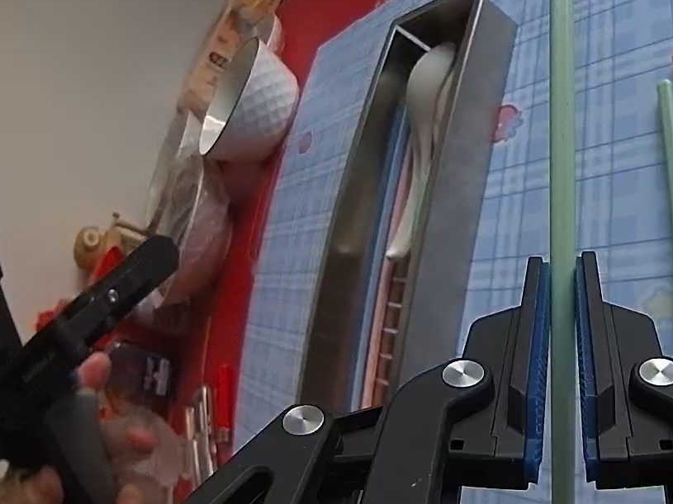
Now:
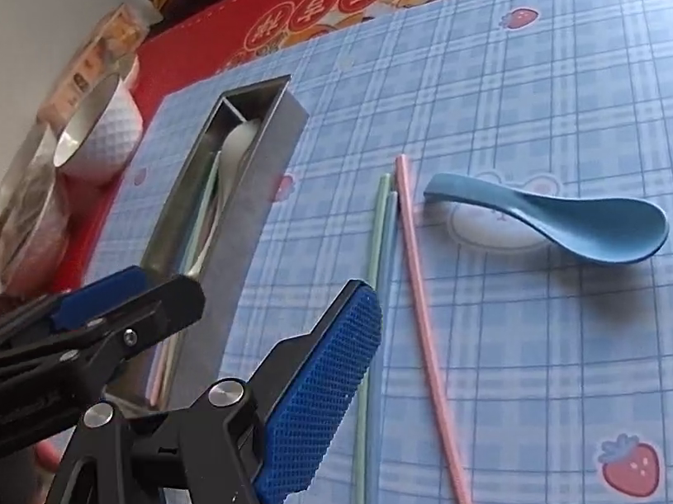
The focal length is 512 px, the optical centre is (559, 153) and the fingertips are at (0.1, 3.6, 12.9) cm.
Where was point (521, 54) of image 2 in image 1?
out of view
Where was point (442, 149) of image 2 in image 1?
out of view
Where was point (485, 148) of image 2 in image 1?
out of view
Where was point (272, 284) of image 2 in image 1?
[516, 254]
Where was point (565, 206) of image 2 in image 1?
out of view
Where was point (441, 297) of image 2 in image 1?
out of view
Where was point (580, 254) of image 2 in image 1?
out of view
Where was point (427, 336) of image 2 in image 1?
out of view
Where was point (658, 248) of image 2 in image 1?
out of view
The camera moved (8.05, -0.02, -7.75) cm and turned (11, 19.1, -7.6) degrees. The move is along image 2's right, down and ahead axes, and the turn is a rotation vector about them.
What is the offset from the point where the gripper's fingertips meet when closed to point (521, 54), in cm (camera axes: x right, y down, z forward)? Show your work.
In image 1: out of view, so can't triangulate
Estimated depth ~ 35.3 cm
Right of the camera = (x - centre x) * depth / focal length = (521 - 559) * 35.3 / 512 = -2.6 cm
Down from the camera = (y - centre y) * depth / focal length = (54 - 153) * 35.3 / 512 = -6.8 cm
Offset = (right, down, depth) - fingertips = (-2.6, -6.8, 35.3) - (0.1, 3.6, 12.9) = (-2.7, -10.4, 22.4) cm
Would the fingertips close on that exact spot? no
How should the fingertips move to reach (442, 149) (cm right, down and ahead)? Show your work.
In image 1: out of view, so can't triangulate
Estimated depth ~ 31.7 cm
Right of the camera ~ -7.4 cm
Down from the camera ~ -0.3 cm
Offset = (right, down, depth) - fingertips = (-7.4, -0.3, 31.7) - (0.1, 3.6, 12.9) = (-7.5, -3.9, 18.8) cm
Would the fingertips close on that exact spot? no
